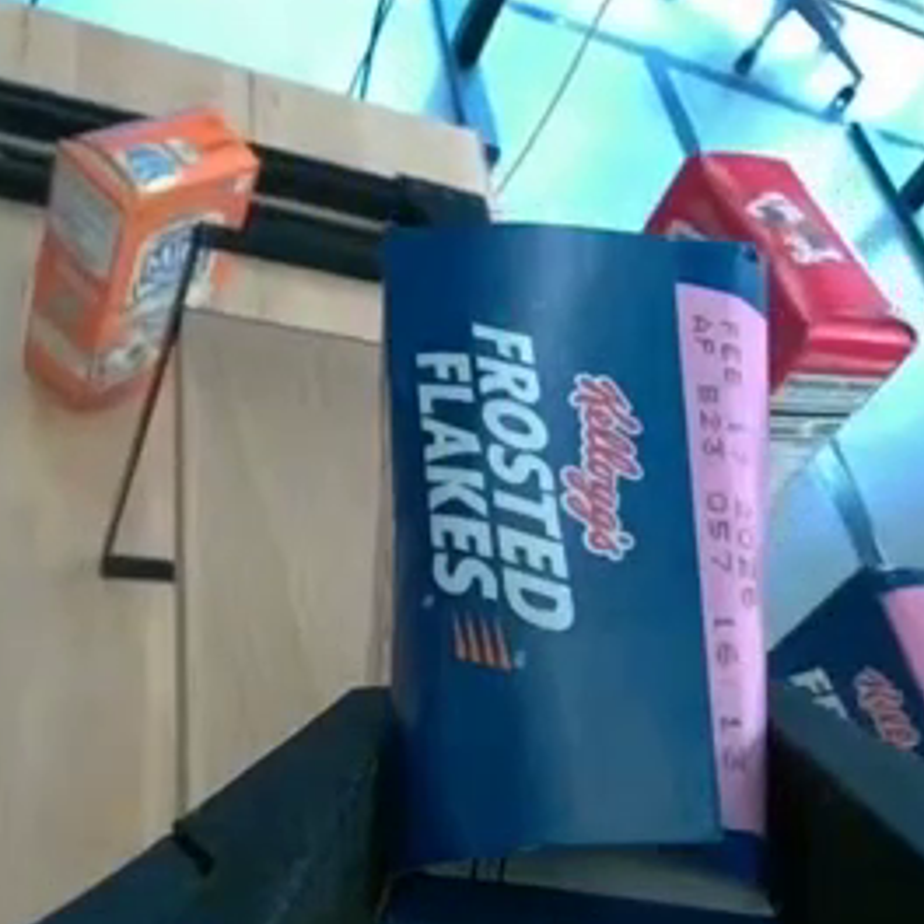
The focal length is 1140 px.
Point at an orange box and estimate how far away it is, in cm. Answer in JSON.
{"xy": [155, 173], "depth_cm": 44.2}
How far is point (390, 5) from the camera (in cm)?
266.9
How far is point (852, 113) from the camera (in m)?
3.358
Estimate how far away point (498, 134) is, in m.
2.542
